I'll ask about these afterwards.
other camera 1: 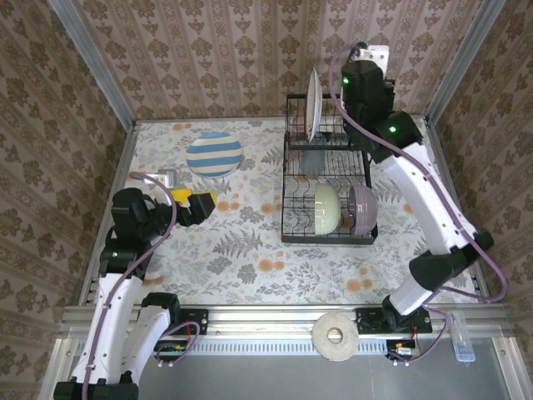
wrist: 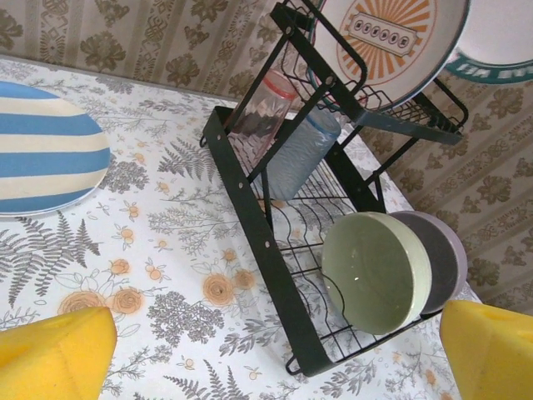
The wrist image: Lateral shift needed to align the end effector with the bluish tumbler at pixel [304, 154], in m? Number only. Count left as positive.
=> -0.047
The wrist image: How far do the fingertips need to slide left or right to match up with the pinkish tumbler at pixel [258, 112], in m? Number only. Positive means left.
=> 0.019
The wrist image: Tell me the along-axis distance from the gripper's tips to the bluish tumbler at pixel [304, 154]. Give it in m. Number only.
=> 0.379
